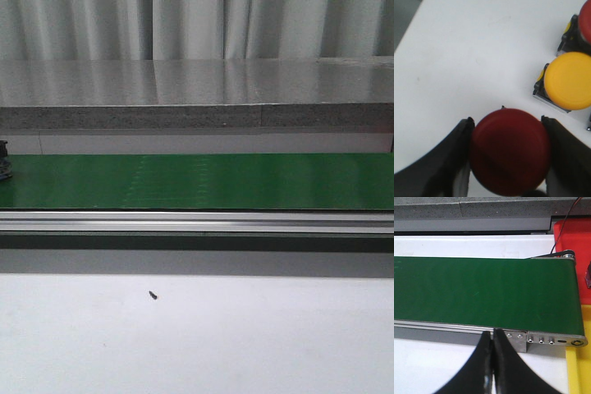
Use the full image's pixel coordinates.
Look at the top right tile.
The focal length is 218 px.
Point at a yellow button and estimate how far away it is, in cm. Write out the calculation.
Pixel: (574, 81)
Edge pixels: (574, 52), (574, 110)
Span in pixels = 110 - 52 = 58 px
True span: about 3.8 cm
Depth = focal length * true span / span in pixels = 218 * 3.8 / 58 = 14.3 cm
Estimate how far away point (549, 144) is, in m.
0.103
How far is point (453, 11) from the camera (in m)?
0.231
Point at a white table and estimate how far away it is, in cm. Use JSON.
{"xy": [466, 53], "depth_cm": 22.6}
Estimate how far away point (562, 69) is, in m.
0.143
